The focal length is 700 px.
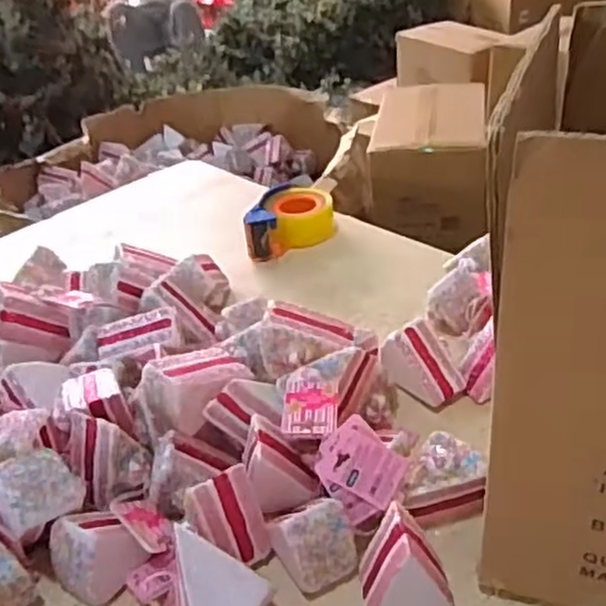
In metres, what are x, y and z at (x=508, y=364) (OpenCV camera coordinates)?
(0.123, 0.038, 0.406)

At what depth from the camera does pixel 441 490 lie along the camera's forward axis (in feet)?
1.855

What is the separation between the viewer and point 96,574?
544 mm

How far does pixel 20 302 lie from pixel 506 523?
595 mm

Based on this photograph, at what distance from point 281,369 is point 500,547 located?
0.282 metres

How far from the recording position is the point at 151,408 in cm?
65.8

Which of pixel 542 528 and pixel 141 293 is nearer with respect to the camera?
pixel 542 528

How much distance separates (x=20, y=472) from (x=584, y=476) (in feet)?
1.424

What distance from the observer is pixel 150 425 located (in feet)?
2.223

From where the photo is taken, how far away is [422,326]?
2.394 feet

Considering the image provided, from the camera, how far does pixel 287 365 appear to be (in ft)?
2.213

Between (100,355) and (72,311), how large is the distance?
0.328ft

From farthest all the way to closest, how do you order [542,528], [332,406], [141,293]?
1. [141,293]
2. [332,406]
3. [542,528]

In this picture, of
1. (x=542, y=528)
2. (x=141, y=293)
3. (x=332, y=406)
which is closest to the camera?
(x=542, y=528)

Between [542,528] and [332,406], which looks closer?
[542,528]

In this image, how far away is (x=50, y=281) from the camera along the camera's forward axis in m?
0.976

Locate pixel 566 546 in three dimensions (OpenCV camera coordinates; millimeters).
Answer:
(184, 171, 455)

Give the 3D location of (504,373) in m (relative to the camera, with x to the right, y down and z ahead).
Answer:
(0.121, 0.044, 0.406)

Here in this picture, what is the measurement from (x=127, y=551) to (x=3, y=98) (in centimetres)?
232.4

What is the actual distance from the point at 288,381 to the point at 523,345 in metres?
0.272

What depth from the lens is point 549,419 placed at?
413 millimetres

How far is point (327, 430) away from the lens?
22.80 inches
